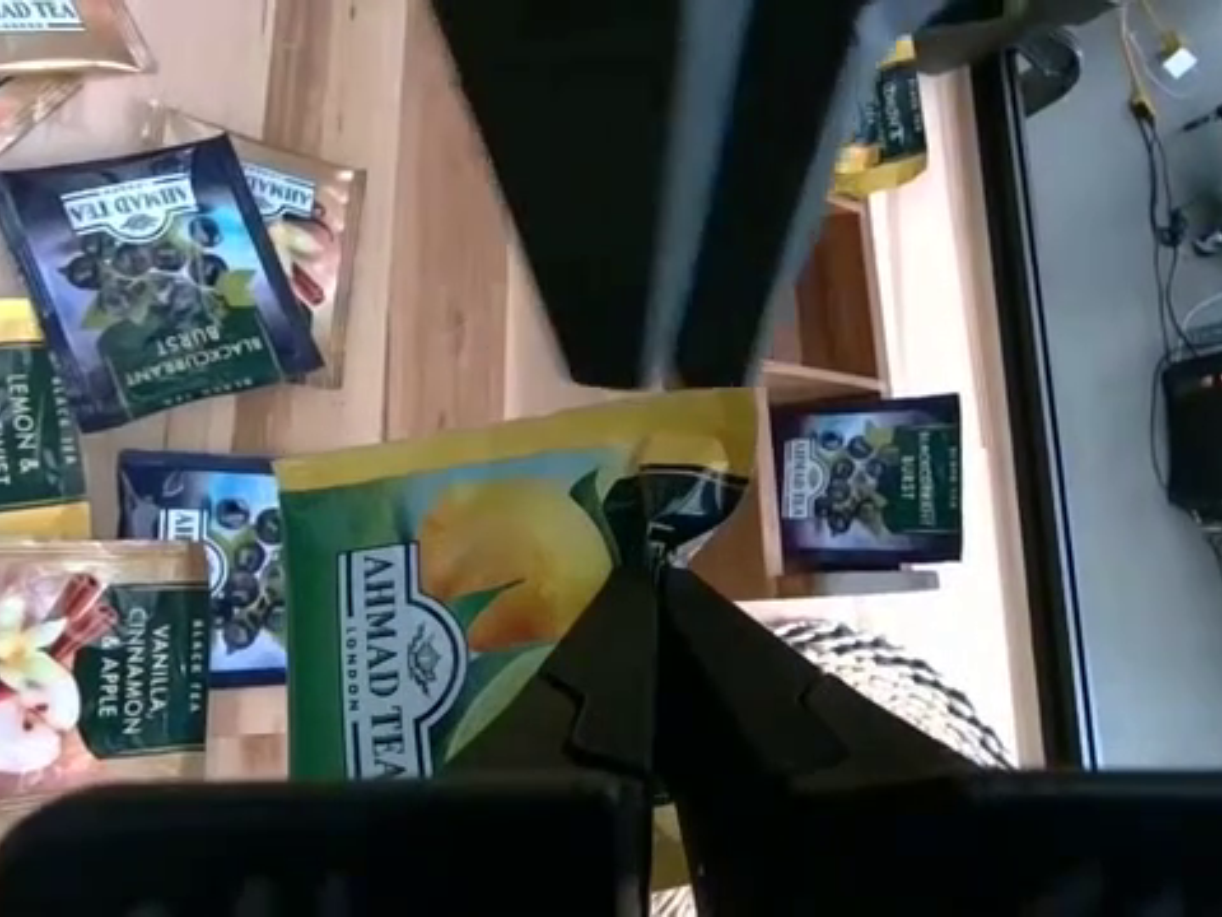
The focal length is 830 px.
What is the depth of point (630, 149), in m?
0.081
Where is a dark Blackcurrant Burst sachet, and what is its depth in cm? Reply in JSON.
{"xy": [171, 314], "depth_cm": 22.7}
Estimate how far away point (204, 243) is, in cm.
23.4
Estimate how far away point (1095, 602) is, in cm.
208.3
